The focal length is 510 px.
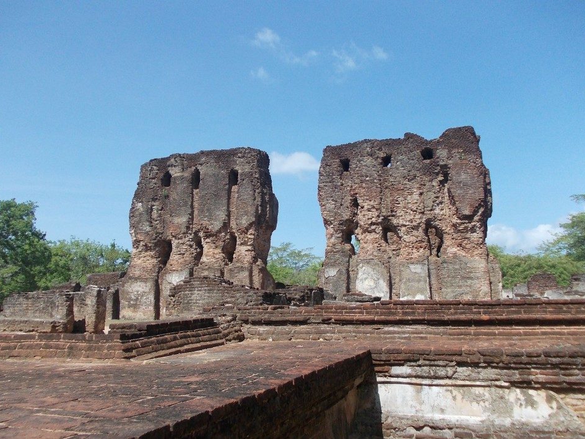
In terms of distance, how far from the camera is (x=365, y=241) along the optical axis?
64.2 ft

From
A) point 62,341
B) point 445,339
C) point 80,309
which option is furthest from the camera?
point 80,309

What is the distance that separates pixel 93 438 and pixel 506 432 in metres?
4.43

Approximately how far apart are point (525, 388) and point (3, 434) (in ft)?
15.8

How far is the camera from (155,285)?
20.9 metres

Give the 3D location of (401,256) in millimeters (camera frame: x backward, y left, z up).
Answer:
(-19029, -4085, -1393)

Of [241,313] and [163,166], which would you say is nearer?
[241,313]

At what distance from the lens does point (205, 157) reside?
70.8 feet

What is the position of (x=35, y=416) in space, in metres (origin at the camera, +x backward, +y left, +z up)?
(-2.35, 1.19, -0.91)

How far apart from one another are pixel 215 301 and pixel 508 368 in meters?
7.36

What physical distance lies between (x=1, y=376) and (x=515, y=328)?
6718 mm

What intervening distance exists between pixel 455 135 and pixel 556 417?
15673 mm

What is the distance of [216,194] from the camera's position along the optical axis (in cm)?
2091

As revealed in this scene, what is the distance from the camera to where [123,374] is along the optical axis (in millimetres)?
4024

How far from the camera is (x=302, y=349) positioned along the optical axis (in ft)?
19.9

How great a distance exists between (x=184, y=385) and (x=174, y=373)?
79cm

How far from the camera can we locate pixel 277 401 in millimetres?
3109

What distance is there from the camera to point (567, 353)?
5088mm

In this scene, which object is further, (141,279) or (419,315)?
(141,279)

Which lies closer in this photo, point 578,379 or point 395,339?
point 578,379

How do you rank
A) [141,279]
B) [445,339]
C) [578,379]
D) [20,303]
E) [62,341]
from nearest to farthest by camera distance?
[578,379], [62,341], [445,339], [20,303], [141,279]

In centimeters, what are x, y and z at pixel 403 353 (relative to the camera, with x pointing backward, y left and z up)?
(-555, -121, -146)

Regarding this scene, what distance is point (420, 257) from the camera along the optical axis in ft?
61.5
